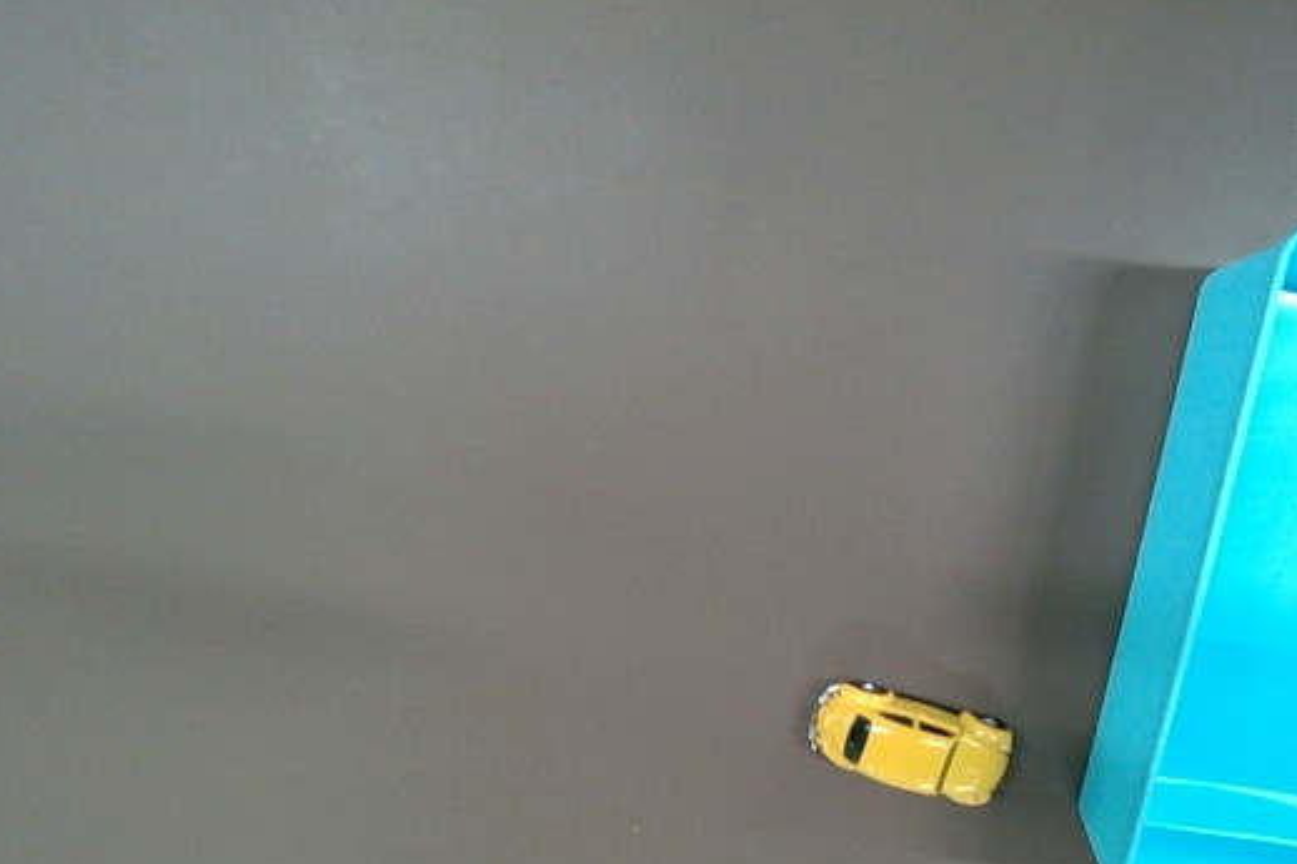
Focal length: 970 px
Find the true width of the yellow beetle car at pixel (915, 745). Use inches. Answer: 1.9
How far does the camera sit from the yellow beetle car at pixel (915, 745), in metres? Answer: 0.510
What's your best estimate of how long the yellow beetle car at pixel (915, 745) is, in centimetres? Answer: 10.8
